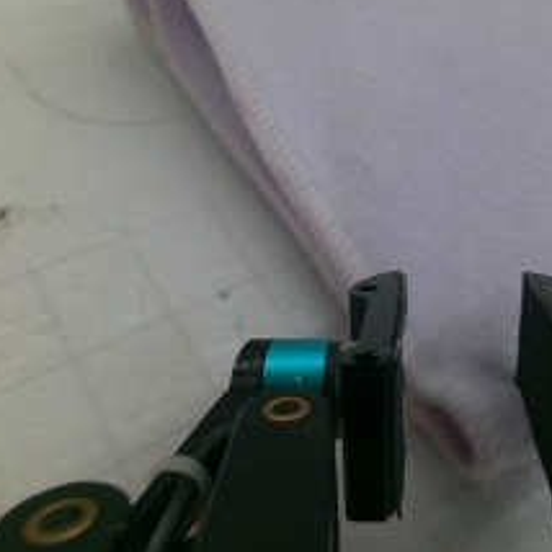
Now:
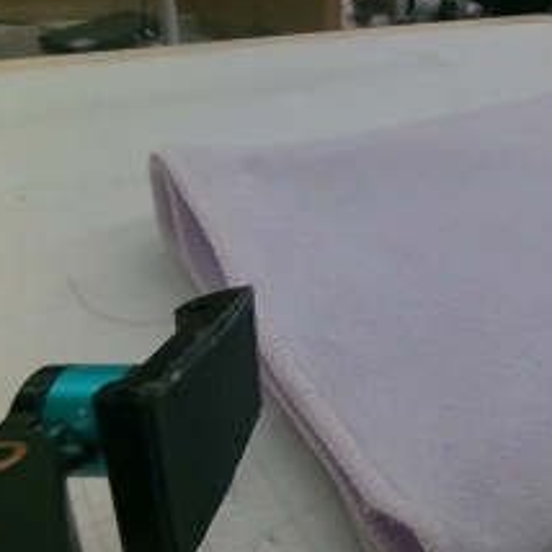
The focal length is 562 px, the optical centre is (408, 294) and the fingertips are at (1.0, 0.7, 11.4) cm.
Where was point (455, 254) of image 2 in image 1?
[499, 63]
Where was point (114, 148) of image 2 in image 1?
out of view
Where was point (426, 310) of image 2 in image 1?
[469, 125]
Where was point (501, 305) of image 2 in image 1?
out of view
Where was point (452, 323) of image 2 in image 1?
[498, 143]
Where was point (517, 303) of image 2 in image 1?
out of view
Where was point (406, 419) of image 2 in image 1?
[446, 249]
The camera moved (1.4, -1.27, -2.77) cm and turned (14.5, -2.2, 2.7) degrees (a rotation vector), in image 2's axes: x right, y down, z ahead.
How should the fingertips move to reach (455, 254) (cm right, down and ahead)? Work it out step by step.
Match in image 1: (499, 63)
Lens distortion: small
With the camera's turn undone = (499, 63) rotated by (-14.5, 2.2, -2.7) degrees = (507, 211)
Parallax in x = 507 − 455 = 52 px
Pixels from centre = 507 − 408 = 99 px
Depth = (focal length × move right − pixels from centre × move ahead) / parallax = (562 × 1.4 − 99 × (-2.77)) / 52 = (786.8 − (-274.23)) / 52 = 1061.03 / 52 = 20.4 cm
Right of the camera = (x − centre x) × depth / focal length = (455 − 408) × 20.4 / 562 = 1.7 cm
Down from the camera = (y − centre y) × depth / focal length = (254 − 294) × 20.4 / 562 = -1.5 cm
Offset = (right, down, depth) − fingertips = (1.7, -1.5, 20.4) − (1.0, 0.7, 11.4) = (0.7, -2.2, 9.0) cm
Between the fingers? no
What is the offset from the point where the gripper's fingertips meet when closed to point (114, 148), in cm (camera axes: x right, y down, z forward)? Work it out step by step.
Match in image 1: out of view, so can't triangulate
Estimated depth ≈ 26.1 cm
Right of the camera = (x − centre x) × depth / focal length = (114 − 408) × 26.1 / 562 = -13.7 cm
Down from the camera = (y − centre y) × depth / focal length = (148 − 294) × 26.1 / 562 = -6.8 cm
Offset = (right, down, depth) − fingertips = (-13.7, -6.8, 26.1) − (1.0, 0.7, 11.4) = (-14.7, -7.5, 14.7) cm
Between the fingers? no
